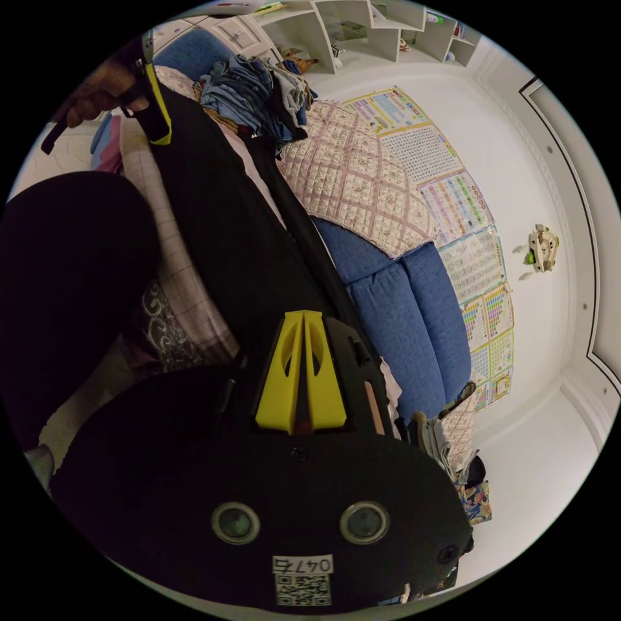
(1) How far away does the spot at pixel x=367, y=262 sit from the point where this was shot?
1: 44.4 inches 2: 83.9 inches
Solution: 1
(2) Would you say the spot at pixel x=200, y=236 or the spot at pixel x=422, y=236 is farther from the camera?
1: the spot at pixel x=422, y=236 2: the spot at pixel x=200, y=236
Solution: 1
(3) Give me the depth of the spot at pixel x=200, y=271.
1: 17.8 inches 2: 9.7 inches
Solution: 2
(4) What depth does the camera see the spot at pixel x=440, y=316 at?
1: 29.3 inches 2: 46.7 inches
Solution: 2
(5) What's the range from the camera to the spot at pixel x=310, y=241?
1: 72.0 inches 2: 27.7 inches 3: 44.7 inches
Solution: 2
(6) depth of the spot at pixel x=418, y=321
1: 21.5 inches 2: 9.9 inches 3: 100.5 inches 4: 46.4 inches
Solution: 4
